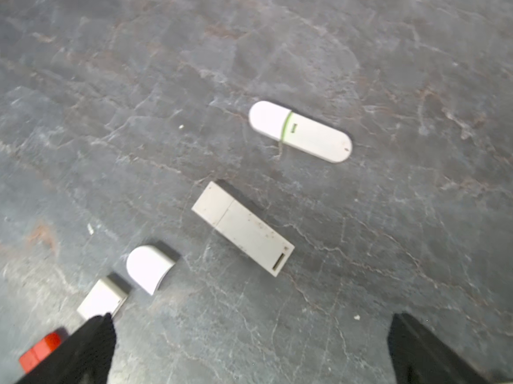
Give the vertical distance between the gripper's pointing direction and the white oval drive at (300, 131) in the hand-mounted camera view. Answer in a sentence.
Shift 2.7 cm up to line up.
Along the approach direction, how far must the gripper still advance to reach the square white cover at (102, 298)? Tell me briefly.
About 4.1 cm.
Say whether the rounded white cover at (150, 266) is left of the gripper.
yes
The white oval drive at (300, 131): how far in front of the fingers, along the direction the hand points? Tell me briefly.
Around 9.4 cm to go.
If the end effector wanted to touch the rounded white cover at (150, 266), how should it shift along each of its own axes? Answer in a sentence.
Move 5.4 cm left, 2.6 cm down and 5.1 cm forward.
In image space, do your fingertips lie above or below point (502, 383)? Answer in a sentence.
The fingertips appear above point (502, 383) in the image.
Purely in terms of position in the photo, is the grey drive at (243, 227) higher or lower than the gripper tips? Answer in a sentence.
The grey drive at (243, 227) is higher in the photo.
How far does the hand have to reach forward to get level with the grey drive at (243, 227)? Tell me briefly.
Estimated 6.3 cm.
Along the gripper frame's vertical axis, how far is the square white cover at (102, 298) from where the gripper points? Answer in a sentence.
The TCP, moving up or down in the gripper's own frame to center on the square white cover at (102, 298), needs to go 3.7 cm down.
